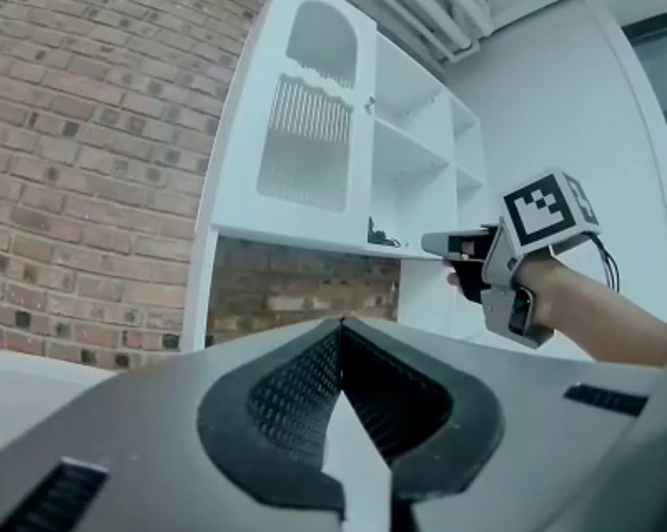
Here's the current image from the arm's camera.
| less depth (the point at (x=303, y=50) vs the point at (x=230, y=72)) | the point at (x=303, y=50) |
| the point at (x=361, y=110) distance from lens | 48.0 cm |
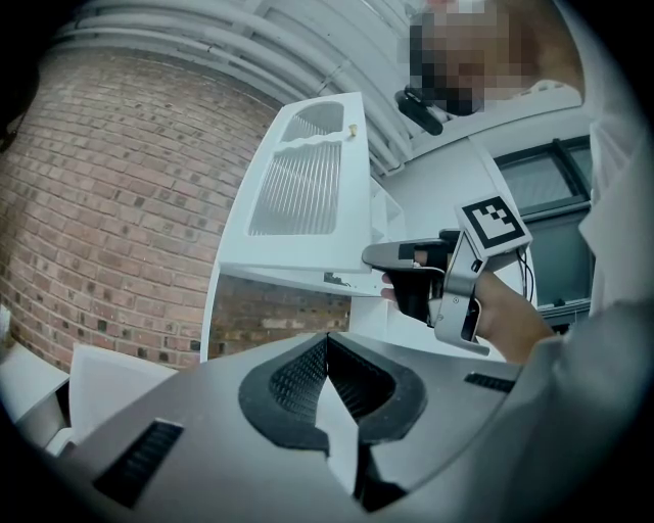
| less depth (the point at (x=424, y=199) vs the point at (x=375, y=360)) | the point at (x=375, y=360) |
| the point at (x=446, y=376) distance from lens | 4.7 cm |
